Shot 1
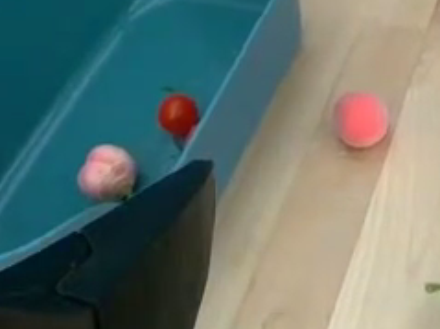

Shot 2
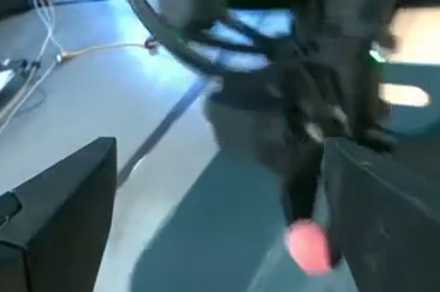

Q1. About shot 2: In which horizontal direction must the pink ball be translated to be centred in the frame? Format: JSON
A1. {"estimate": "left"}

